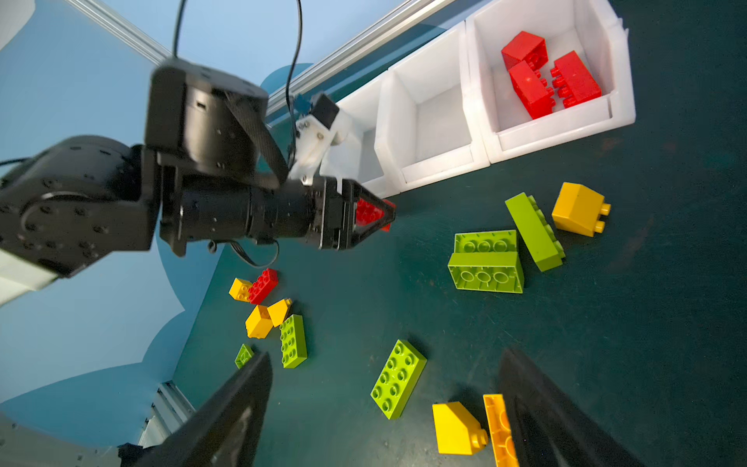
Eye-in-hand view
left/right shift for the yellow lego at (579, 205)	Right by 173 millimeters
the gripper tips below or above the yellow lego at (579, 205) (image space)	Below
